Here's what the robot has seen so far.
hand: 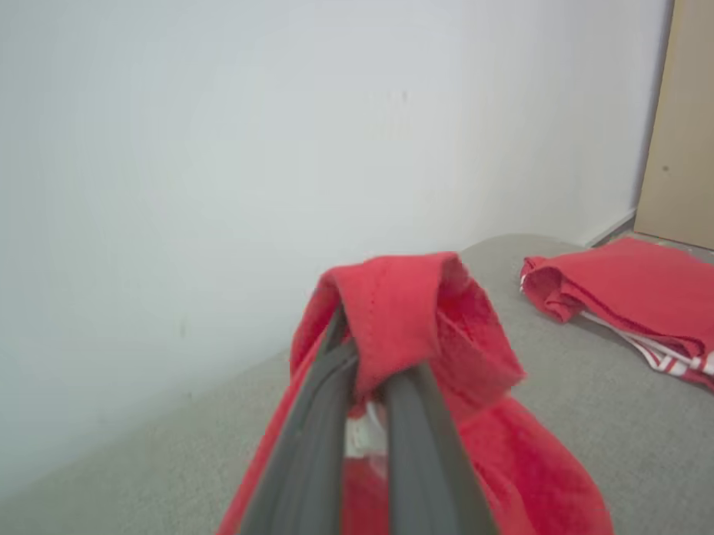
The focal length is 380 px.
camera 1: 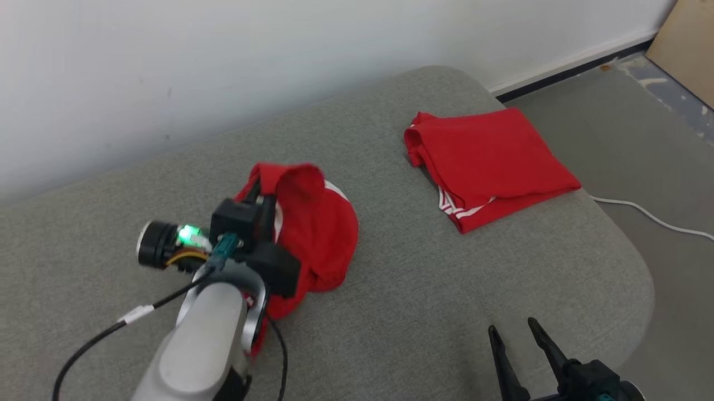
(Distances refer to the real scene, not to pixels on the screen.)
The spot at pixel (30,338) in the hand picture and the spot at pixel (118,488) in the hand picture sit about 8.2in from each other.
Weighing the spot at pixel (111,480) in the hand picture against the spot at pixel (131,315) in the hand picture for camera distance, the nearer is the spot at pixel (111,480) in the hand picture.
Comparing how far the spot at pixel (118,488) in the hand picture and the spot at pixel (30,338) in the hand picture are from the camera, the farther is the spot at pixel (30,338) in the hand picture.
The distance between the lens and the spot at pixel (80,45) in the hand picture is 13.1in.
